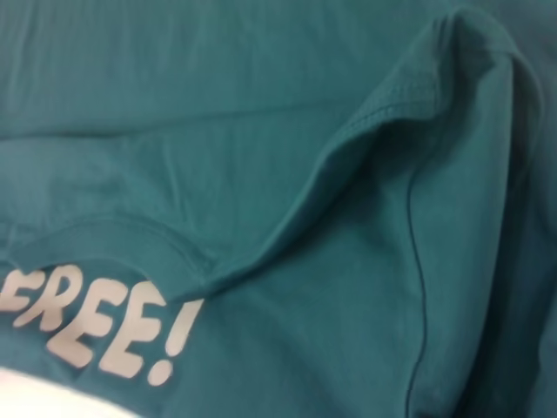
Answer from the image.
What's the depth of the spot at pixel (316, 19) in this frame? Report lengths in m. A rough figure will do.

Its depth is about 0.27 meters.

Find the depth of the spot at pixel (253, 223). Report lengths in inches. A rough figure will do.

It's about 11 inches away.

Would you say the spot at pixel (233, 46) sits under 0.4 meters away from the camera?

yep

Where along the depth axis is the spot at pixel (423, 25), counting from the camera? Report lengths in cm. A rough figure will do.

Estimated at 24 centimeters.

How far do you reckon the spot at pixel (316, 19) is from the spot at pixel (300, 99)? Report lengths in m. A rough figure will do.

Looks like 0.04 meters.

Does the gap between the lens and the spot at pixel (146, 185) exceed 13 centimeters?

yep

